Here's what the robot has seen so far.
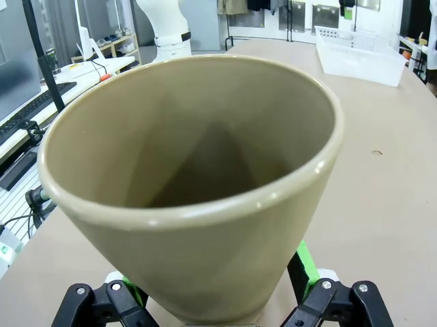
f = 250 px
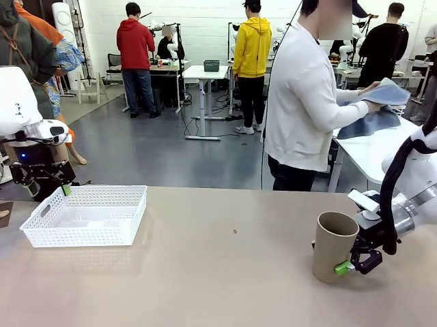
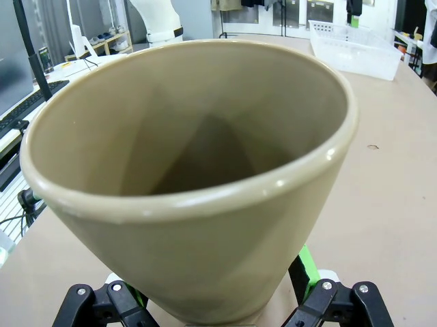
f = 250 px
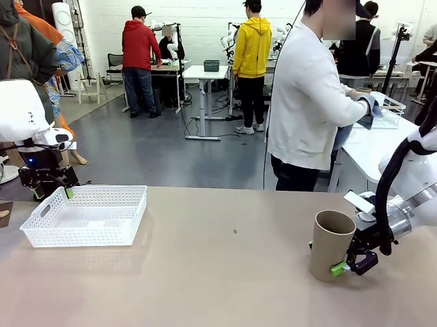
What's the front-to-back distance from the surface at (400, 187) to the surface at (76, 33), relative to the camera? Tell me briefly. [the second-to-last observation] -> About 46.4 centimeters.
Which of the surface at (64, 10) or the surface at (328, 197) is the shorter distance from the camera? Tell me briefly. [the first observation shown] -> The surface at (328, 197).
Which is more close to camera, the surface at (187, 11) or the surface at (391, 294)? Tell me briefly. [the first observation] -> the surface at (391, 294)
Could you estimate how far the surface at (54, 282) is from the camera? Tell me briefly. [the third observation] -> About 17.1 centimeters.
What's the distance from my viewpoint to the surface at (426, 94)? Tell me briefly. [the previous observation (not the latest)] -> Around 40.5 centimeters.
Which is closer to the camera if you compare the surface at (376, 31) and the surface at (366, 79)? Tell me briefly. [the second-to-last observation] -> That's the surface at (366, 79).
